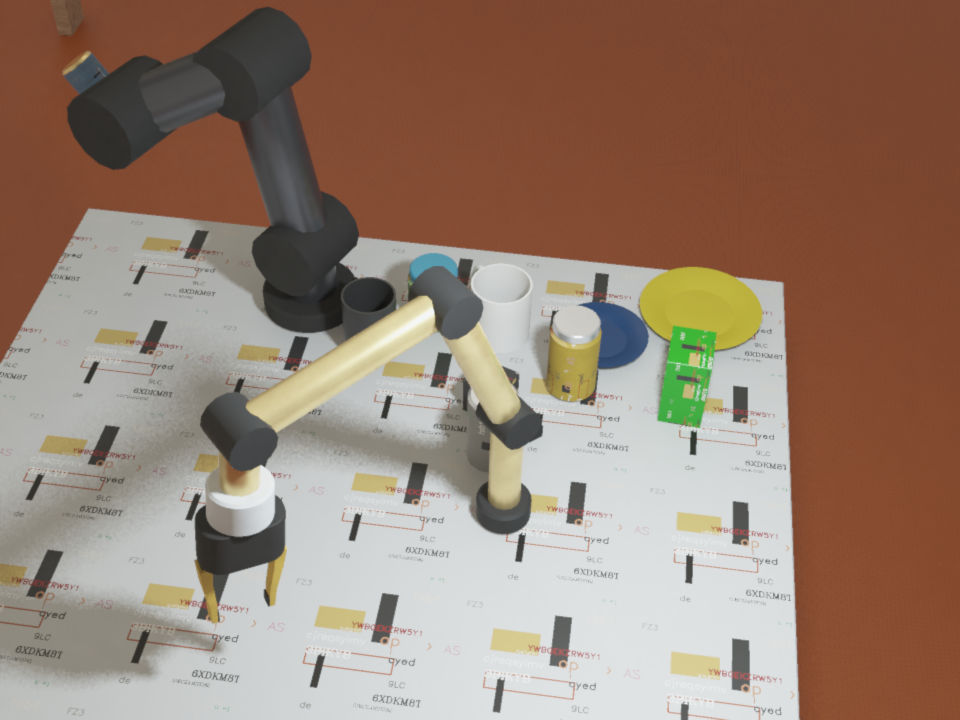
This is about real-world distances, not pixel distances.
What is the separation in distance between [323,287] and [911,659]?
4.508 ft

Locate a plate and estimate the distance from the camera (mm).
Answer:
[701, 305], 1994 mm

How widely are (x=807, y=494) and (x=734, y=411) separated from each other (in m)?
1.01

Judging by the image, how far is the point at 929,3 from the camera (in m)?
4.24

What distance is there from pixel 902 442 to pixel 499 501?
1527mm

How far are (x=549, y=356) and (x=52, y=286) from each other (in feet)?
2.55

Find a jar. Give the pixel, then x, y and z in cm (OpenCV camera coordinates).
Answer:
(573, 353), at (12.7, -0.9, 177.7)

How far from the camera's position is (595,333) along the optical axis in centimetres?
177.0

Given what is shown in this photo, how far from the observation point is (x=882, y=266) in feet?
10.85

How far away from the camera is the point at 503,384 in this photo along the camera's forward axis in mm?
1491

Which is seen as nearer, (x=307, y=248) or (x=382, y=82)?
(x=307, y=248)

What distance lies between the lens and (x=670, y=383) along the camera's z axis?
177.2 centimetres

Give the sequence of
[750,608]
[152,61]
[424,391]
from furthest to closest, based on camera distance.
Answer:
[424,391], [152,61], [750,608]

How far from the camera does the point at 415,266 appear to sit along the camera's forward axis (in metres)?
1.90

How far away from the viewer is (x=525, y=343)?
6.342 ft

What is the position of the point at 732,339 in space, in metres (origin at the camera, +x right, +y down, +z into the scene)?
(0.372, -0.030, 1.930)

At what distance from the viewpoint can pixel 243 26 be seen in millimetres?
1694

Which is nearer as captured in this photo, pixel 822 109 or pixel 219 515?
pixel 219 515

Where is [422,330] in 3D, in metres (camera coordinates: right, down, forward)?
(-0.059, -0.030, 1.341)
